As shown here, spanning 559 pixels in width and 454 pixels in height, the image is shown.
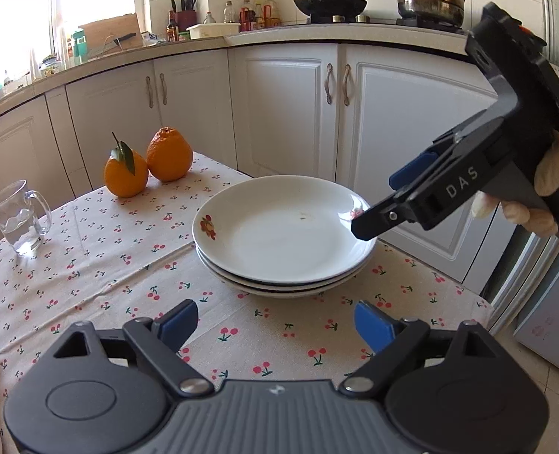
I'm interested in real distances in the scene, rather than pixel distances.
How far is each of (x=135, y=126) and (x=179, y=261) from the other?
0.981 m

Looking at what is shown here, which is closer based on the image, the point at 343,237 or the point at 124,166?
the point at 343,237

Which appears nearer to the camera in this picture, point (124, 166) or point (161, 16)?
point (124, 166)

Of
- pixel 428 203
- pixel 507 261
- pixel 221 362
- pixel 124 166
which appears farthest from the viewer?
pixel 507 261

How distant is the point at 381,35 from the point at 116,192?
2.424 ft

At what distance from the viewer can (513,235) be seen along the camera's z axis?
0.608 m

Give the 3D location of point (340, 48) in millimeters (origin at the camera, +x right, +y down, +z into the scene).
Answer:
(194, -568, 741)

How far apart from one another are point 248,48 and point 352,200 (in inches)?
41.27

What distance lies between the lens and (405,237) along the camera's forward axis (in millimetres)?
907

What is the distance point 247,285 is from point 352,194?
0.166 meters

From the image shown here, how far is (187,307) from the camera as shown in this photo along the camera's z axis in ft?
0.416

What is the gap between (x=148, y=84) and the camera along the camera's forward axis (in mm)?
954

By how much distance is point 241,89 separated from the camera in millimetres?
1183

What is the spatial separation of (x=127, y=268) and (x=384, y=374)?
0.963 ft

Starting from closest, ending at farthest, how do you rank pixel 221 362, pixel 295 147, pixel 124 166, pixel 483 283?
1. pixel 221 362
2. pixel 124 166
3. pixel 483 283
4. pixel 295 147

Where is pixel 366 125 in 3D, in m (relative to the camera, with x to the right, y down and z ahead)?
(0.281, -0.329, 0.827)

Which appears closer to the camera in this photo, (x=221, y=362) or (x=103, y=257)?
(x=221, y=362)

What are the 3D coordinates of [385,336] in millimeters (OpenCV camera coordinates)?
(44, 45, 103)

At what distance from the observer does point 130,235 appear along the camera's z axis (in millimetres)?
328

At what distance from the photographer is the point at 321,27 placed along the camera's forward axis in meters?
0.702

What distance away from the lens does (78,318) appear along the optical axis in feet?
0.703

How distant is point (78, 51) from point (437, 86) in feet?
4.450

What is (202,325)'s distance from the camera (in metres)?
0.221
